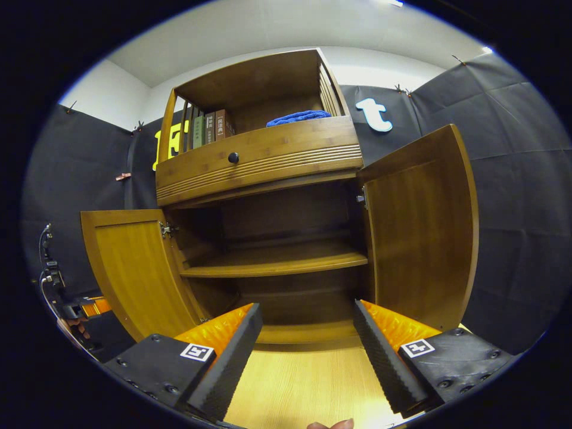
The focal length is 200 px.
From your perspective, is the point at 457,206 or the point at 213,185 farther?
the point at 213,185

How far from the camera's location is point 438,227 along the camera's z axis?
15.8 centimetres

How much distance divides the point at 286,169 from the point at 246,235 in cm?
51.8

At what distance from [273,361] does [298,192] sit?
29.80 inches

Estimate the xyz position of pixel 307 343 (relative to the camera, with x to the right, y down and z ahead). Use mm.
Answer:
(58, 479, 491)

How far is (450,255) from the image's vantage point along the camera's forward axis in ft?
0.46

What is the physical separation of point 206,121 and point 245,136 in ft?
1.41

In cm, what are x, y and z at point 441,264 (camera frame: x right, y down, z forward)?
(17.2, 6.4, 15.5)

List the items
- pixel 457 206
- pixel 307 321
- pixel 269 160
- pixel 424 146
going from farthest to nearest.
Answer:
pixel 307 321
pixel 269 160
pixel 424 146
pixel 457 206

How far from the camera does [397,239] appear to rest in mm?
262

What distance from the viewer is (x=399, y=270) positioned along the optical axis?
10.25 inches

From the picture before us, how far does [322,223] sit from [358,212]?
35.0 centimetres

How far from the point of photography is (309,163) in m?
0.39

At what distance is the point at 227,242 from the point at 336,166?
0.65 m

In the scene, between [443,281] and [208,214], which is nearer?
[443,281]

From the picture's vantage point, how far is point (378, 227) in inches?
13.06

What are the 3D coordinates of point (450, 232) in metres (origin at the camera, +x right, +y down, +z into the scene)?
(0.164, 0.019, 0.139)

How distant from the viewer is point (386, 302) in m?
0.32

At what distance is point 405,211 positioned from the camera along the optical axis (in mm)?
227

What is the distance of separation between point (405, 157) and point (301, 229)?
0.64 metres

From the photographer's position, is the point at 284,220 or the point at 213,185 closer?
the point at 213,185

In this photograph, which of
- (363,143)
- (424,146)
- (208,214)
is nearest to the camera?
(424,146)

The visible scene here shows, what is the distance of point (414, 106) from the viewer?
0.91 metres
